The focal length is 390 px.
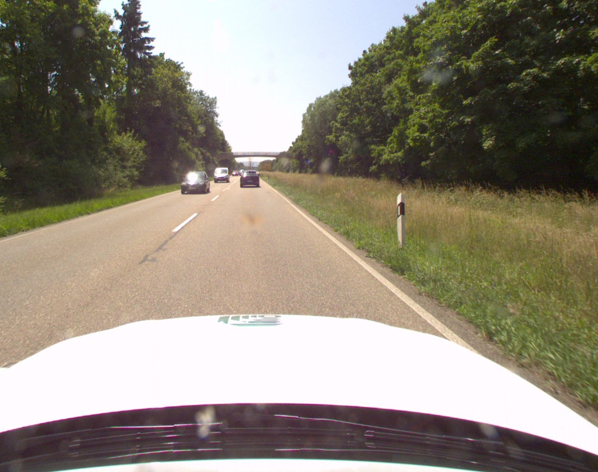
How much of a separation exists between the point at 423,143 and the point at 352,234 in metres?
19.8

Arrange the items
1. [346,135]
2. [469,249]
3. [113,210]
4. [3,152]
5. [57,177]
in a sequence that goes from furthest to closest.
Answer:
1. [346,135]
2. [57,177]
3. [3,152]
4. [113,210]
5. [469,249]

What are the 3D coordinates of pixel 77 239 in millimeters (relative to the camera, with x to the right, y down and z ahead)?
(-5019, 125, 8293)

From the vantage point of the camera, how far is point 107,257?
6674mm

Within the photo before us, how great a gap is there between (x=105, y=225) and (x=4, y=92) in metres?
15.1

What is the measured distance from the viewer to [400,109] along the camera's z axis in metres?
35.2

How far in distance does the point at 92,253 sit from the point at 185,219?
4.96m

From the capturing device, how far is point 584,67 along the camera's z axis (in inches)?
654

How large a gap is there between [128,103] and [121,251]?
4107cm

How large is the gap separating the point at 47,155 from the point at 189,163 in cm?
4149

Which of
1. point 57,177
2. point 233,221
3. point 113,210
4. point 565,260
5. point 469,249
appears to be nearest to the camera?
point 565,260

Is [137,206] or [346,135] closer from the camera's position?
[137,206]

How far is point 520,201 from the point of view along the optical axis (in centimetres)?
1619

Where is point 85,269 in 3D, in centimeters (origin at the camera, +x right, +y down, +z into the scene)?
(-335, 53, 583)

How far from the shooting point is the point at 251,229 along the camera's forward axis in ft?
33.2

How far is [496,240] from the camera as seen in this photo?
28.6 feet

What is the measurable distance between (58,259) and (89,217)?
7.00 meters

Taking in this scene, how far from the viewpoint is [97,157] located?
27.5 metres

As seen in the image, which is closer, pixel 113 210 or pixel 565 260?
pixel 565 260

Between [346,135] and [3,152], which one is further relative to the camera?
[346,135]

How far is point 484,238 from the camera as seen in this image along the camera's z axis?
9030mm

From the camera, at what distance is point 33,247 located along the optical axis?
755 cm

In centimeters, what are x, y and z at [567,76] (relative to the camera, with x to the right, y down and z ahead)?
(1229, -741, 1896)
